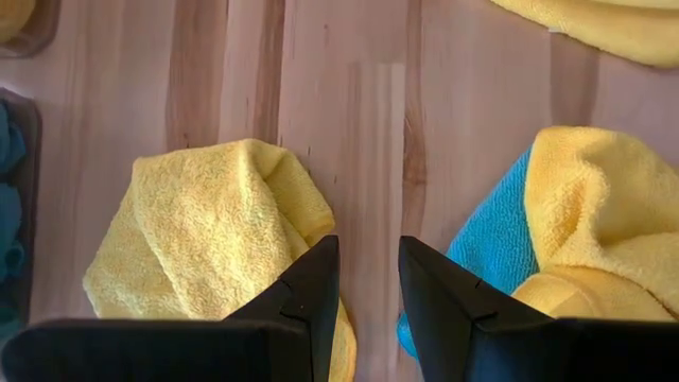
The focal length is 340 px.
Q: Of the two sideways gaps around the small yellow towel at pixel <630, 30>, is the gap to the left border the smaller one?
A: no
Q: Would shoving the small yellow towel at pixel <630, 30> rightward bring it closer to the middle of the picture?
A: no
